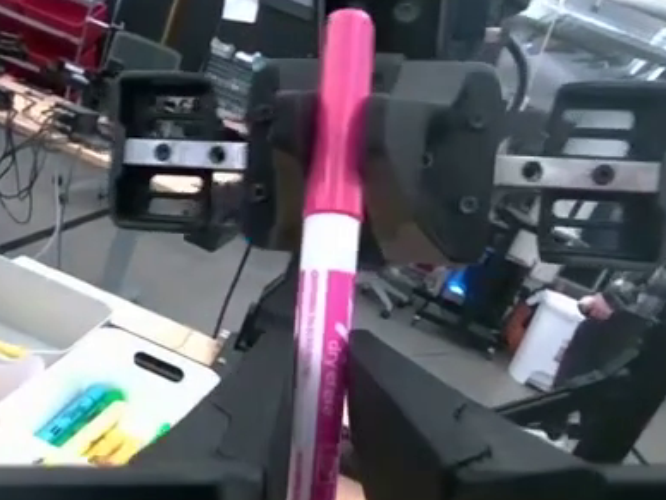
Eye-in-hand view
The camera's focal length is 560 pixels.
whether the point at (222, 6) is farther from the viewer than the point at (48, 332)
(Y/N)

Y.

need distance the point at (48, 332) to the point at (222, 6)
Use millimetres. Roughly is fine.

Roughly 4307 mm.

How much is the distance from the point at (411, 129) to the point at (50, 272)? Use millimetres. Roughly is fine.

About 780 mm apart.

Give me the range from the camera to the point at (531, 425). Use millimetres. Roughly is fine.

Depth: 606 mm.

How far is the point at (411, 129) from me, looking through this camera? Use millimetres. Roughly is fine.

Around 120 mm.

